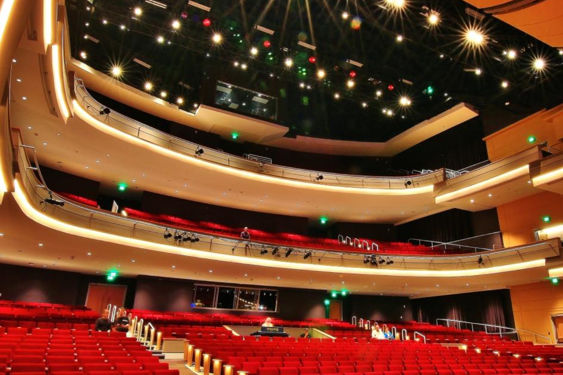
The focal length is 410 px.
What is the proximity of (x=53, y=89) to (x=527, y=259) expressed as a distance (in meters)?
13.2

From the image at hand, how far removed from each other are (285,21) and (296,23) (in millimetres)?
336

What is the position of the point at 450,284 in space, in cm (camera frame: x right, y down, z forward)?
(616, 355, 1454)

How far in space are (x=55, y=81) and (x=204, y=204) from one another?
29.2 ft

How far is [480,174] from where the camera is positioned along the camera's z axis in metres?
13.5

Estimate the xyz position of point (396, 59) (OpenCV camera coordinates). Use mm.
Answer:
(3323, -3714, 11533)

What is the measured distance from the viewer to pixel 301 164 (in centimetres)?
1836

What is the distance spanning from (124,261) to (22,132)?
14.7ft

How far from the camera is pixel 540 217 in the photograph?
44.0 feet

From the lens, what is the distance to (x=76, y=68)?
13042 mm

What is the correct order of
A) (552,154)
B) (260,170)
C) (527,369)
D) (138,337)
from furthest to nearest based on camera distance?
(260,170)
(552,154)
(138,337)
(527,369)

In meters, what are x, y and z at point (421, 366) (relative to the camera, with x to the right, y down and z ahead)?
(2.08, 2.66, 5.97)

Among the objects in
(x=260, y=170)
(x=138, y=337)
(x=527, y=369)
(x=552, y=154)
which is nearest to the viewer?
(x=527, y=369)

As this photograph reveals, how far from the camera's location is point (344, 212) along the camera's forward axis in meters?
17.6

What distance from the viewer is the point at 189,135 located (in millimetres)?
16099

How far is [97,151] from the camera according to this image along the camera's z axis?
12.6 metres

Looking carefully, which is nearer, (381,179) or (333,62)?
(333,62)

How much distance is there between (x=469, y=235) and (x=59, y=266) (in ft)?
48.2

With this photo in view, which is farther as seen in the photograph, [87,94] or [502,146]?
[502,146]

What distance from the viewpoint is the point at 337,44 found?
37.0ft

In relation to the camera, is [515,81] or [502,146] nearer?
[515,81]

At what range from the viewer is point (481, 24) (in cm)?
868

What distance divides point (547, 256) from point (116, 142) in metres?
12.9
